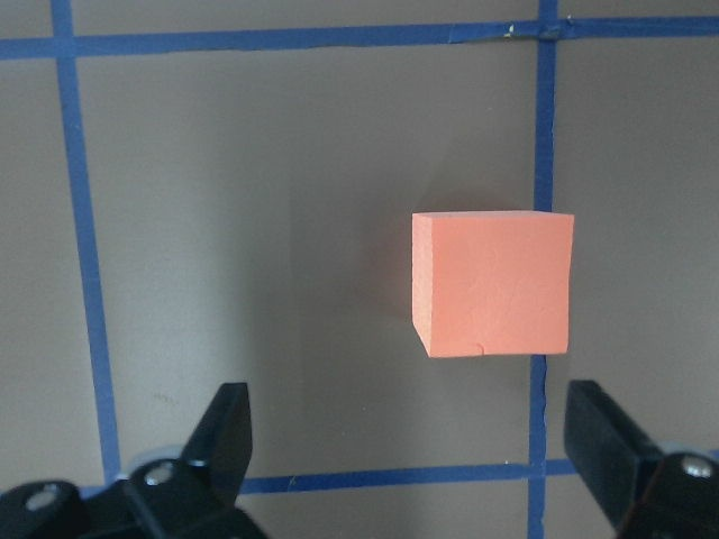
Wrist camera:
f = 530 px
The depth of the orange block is 22.4 cm.
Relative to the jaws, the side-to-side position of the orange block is 3.9 cm to the right.
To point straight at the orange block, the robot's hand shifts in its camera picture up.
